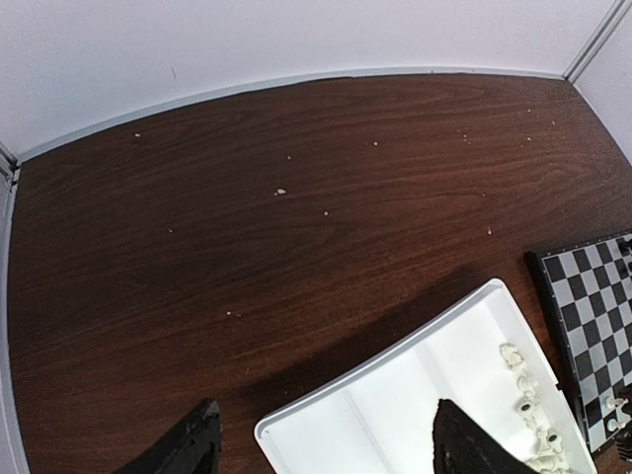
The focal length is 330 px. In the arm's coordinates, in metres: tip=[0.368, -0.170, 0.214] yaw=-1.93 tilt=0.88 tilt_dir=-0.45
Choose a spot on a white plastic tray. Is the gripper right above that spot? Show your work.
White plastic tray: pixel (365, 424)
Spot straight below the gripper: (304, 405)
Offset right in the picture ~ 0.058 m
Offset up in the picture ~ -0.019 m
Picture right, in the arm's axes = (cos(yaw), sin(yaw)) = (cos(-1.93), sin(-1.93)) = (-0.352, -0.936)
Picture up, in the arm's axes = (-sin(yaw), cos(yaw)) = (0.936, -0.352)
Move = offset right * picture right + offset up * picture up = 0.058 * (-0.352, -0.936) + (-0.019) * (0.936, -0.352) = (-0.038, -0.048) m
Goal = tip + move = (0.368, -0.170) + (-0.038, -0.048) = (0.330, -0.218) m
Length of the move = sqrt((-0.038)**2 + (-0.048)**2) = 0.061 m
Lined up (within 0.02 m)? 0.061 >= 0.02, so no
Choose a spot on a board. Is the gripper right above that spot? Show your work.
Board: pixel (583, 280)
Spot straight below the gripper: (304, 405)
Offset right in the picture ~ 0.355 m
Offset up in the picture ~ 0.121 m
Picture right, in the arm's axes = (cos(yaw), sin(yaw)) = (cos(-1.93), sin(-1.93)) = (-0.352, -0.936)
Picture up, in the arm's axes = (-sin(yaw), cos(yaw)) = (0.936, -0.352)
Move = offset right * picture right + offset up * picture up = 0.355 * (-0.352, -0.936) + 0.121 * (0.936, -0.352) = (-0.012, -0.375) m
Goal = tip + move = (0.368, -0.170) + (-0.012, -0.375) = (0.356, -0.545) m
Length of the move = sqrt((-0.012)**2 + (-0.375)**2) = 0.375 m
Lined up (within 0.02 m)? 0.375 >= 0.02, so no
